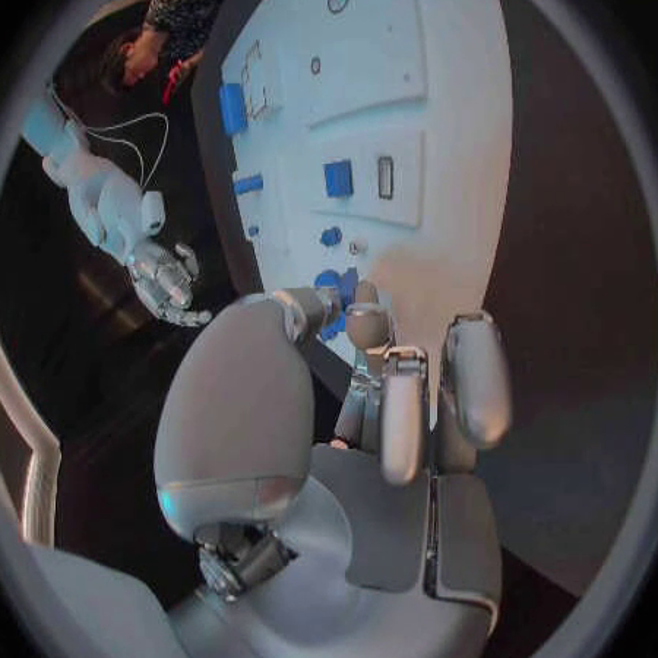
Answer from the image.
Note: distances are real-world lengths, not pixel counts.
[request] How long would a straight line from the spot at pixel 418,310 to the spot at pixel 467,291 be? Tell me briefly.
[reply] Approximately 4.4 cm.
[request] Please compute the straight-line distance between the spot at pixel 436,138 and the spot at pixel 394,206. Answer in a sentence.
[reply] That's roughly 4.8 cm.
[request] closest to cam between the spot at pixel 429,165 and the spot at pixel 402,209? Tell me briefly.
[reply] The spot at pixel 429,165, it seems.
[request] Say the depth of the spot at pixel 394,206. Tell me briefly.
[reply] Roughly 12.6 cm.
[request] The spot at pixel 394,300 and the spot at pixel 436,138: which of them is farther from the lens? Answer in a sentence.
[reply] I think the spot at pixel 394,300.
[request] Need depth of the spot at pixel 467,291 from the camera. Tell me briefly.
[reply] About 11.6 cm from the camera.
